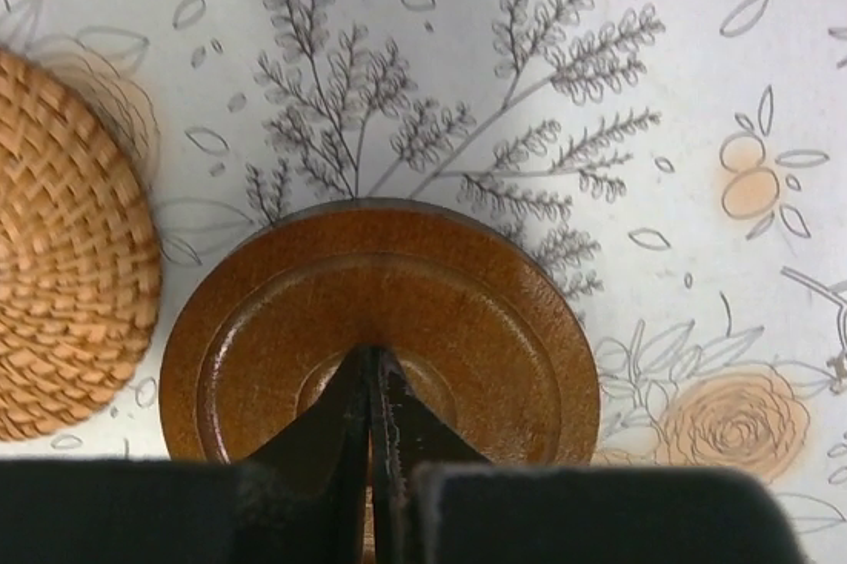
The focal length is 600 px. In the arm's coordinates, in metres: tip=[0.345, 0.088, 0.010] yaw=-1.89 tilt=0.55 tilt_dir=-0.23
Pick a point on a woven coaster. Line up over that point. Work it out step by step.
Woven coaster: pixel (19, 258)
Spot straight below the gripper: (373, 353)
Gap right in the picture ≈ -0.087 m
Gap up in the picture ≈ 0.026 m
Picture right, in the arm's axes = (cos(yaw), sin(yaw)) = (cos(-1.89), sin(-1.89)) = (-0.314, -0.949)
Picture up, in the arm's axes = (-sin(yaw), cos(yaw)) = (0.949, -0.314)
Move = gap right × picture right + gap up × picture up = -0.087 × (-0.314, -0.949) + 0.026 × (0.949, -0.314) = (0.052, 0.074) m
New position = tip + move = (0.345, 0.088) + (0.052, 0.074) = (0.397, 0.162) m
Length of the move = √(0.052² + 0.074²) = 0.090 m
Lined up before moving (within 0.02 m)? 0.090 ≥ 0.02, so no
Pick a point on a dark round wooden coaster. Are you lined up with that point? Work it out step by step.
Dark round wooden coaster: pixel (408, 277)
Spot straight below the gripper: (373, 353)
Gap right in the picture ≈ 0.008 m
Gap up in the picture ≈ 0.024 m
Picture right, in the arm's axes = (cos(yaw), sin(yaw)) = (cos(-1.89), sin(-1.89)) = (-0.314, -0.949)
Picture up, in the arm's axes = (-sin(yaw), cos(yaw)) = (0.949, -0.314)
Move = gap right × picture right + gap up × picture up = 0.008 × (-0.314, -0.949) + 0.024 × (0.949, -0.314) = (0.020, -0.015) m
New position = tip + move = (0.345, 0.088) + (0.020, -0.015) = (0.365, 0.073) m
Length of the move = √(0.020² + (-0.015)²) = 0.025 m
Lined up (within 0.02 m)? 0.025 ≥ 0.02, so no
